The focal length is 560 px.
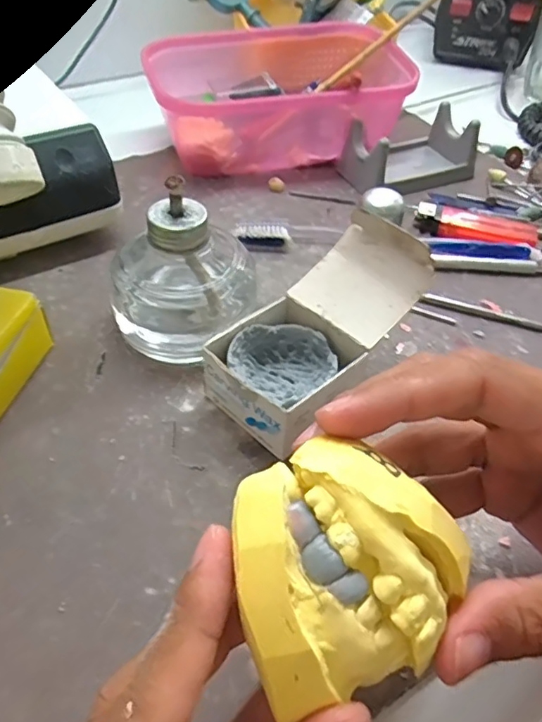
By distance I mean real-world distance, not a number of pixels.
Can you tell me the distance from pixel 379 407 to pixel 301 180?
0.316 m

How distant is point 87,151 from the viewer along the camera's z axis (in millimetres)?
321

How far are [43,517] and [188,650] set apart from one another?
0.439 ft

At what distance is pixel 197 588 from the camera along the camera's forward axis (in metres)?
0.125

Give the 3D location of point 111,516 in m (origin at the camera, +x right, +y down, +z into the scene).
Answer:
(-0.065, 0.064, 0.230)

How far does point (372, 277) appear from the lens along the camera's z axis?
27.2 centimetres

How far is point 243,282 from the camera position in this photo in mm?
294

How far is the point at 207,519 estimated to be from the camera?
0.757ft

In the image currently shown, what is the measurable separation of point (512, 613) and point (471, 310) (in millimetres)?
214

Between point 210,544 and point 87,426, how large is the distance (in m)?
0.148

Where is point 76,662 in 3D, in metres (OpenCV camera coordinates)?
(-0.067, 0.104, 0.193)

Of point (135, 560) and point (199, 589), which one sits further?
point (135, 560)

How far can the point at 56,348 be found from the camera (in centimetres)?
29.4

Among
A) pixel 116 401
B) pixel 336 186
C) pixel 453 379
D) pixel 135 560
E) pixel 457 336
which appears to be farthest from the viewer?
pixel 336 186

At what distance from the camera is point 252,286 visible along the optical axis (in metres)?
0.295

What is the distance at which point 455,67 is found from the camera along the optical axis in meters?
0.608

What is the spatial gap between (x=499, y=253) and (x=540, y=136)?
189mm

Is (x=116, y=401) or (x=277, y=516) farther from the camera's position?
(x=116, y=401)

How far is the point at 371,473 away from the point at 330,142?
365mm

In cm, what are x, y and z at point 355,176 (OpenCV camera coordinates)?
(6.3, -13.6, 41.4)

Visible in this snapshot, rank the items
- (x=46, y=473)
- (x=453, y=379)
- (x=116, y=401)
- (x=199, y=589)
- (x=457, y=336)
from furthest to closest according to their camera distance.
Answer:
(x=457, y=336) > (x=116, y=401) > (x=46, y=473) > (x=453, y=379) > (x=199, y=589)

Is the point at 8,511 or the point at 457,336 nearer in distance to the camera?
the point at 8,511

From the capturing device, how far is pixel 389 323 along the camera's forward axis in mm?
260
